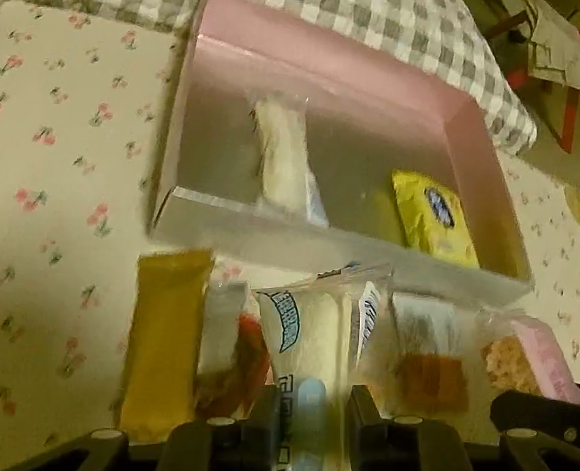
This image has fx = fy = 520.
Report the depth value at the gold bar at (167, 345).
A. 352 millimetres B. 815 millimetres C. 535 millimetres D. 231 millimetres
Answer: D
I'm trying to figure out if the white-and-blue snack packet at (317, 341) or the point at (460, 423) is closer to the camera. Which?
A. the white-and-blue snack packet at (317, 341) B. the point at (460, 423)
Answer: A
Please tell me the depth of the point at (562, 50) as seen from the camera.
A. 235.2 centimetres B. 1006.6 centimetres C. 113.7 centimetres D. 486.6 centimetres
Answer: C
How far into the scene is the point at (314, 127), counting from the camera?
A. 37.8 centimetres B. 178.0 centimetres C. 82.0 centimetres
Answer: A
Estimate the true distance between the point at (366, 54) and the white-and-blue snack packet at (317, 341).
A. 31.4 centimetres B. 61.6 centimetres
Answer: A
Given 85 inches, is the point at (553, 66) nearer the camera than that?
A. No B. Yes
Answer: B
